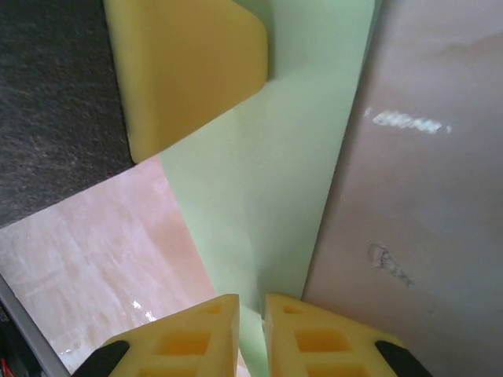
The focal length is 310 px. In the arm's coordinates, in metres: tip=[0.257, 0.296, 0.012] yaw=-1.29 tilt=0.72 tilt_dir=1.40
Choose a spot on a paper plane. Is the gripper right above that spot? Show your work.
Paper plane: at (267, 181)
Where the gripper would land: (258, 305)
Error right in the picture: about 0.004 m
Error up in the picture: about 0.038 m
Picture right, in the arm's axes = (cos(yaw), sin(yaw)) = (cos(-1.29), sin(-1.29)) = (0.277, -0.961)
Picture up, in the arm's axes = (-sin(yaw), cos(yaw)) = (0.961, 0.277)
Move = error right * picture right + error up * picture up = 0.004 * (0.277, -0.961) + 0.038 * (0.961, 0.277) = (0.038, 0.007) m
Goal = tip + move = (0.257, 0.296) + (0.038, 0.007) = (0.295, 0.303) m
Distance to move = sqrt(0.038^2 + 0.007^2) = 0.039 m
Lined up (within 0.02 m)? 0.039 >= 0.02, so no
